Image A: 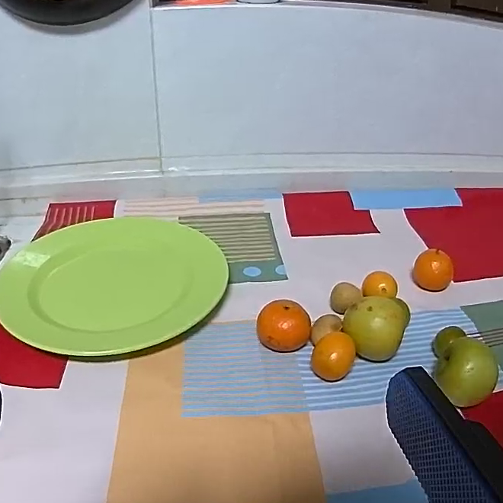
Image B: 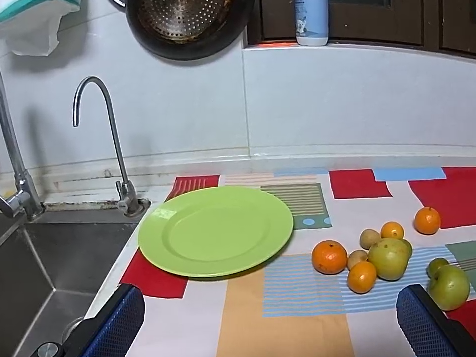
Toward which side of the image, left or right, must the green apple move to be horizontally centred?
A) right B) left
B
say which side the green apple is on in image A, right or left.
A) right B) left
A
